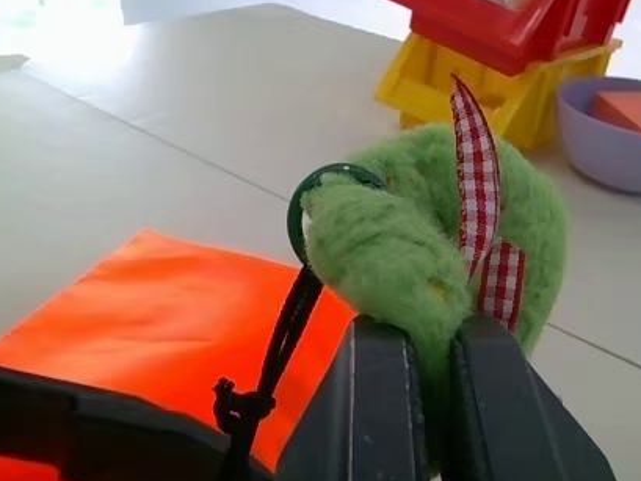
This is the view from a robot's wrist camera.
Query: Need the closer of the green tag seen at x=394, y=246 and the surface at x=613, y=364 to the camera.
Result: The green tag seen at x=394, y=246.
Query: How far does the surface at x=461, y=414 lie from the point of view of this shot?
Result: Close to 2.7 inches.
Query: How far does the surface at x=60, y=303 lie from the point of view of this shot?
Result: Roughly 11.1 inches.
